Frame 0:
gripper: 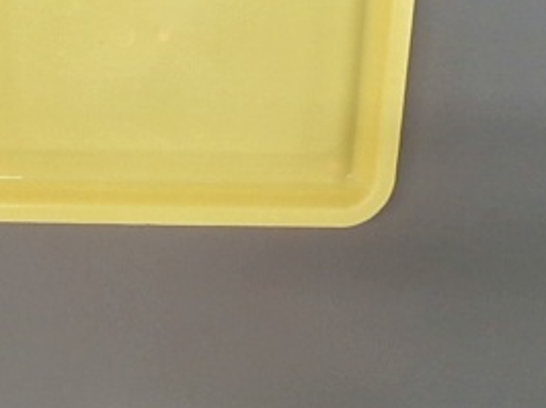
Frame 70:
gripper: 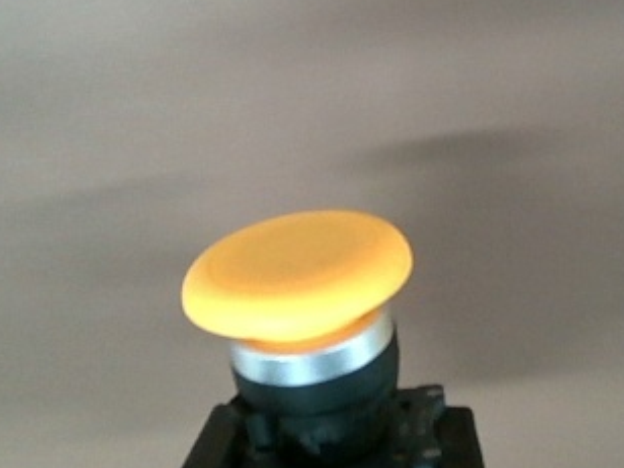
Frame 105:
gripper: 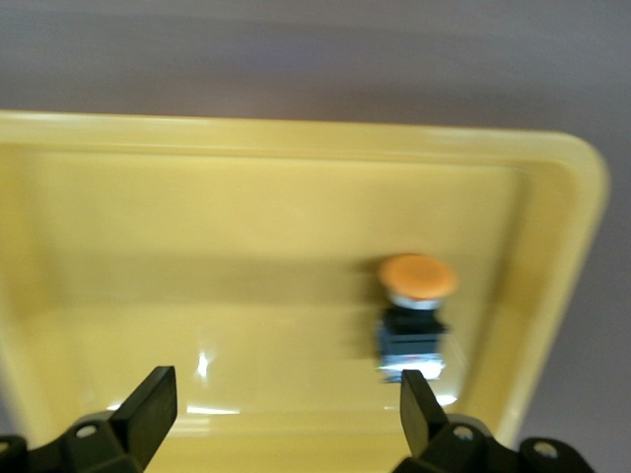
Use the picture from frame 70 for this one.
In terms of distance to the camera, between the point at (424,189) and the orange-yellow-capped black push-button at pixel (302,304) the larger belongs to the point at (424,189).
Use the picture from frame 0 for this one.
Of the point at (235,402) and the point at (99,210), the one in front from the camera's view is the point at (99,210).
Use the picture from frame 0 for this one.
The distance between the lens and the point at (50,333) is 616 millimetres.
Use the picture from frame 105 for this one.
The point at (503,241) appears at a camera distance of 240 millimetres.
